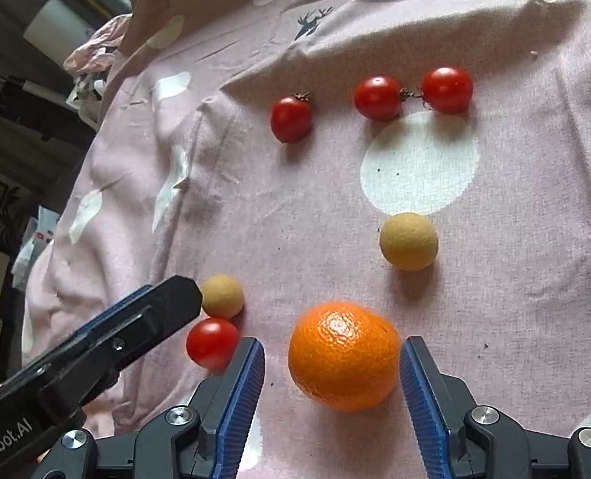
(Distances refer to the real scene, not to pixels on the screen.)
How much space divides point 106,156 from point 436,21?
394 millimetres

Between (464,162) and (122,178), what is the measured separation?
0.327m

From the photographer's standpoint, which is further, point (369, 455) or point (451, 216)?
point (451, 216)

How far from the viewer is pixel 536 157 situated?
148 millimetres

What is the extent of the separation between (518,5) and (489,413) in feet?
0.706

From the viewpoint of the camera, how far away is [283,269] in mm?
210

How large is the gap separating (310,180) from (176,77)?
0.949ft

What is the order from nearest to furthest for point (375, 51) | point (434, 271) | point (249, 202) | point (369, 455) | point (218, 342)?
point (369, 455), point (434, 271), point (218, 342), point (375, 51), point (249, 202)

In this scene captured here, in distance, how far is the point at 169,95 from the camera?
0.376 meters

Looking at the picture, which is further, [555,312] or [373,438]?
[373,438]

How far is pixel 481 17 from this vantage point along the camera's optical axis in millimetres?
169

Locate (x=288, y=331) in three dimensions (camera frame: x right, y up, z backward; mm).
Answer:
(-4, -48, -191)

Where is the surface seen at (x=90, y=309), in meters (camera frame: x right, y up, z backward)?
(-0.196, -0.064, -0.311)

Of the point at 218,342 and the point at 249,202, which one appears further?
the point at 249,202

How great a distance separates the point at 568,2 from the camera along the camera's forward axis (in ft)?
0.449

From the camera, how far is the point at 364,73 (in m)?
0.220

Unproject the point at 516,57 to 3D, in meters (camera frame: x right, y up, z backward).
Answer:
(0.124, 0.107, -0.166)

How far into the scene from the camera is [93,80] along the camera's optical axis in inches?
23.30

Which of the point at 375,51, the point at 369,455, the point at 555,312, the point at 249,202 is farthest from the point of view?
the point at 249,202

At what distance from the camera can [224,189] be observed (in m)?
0.260

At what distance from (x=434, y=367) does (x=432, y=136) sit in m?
0.141

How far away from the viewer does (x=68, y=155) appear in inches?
66.62
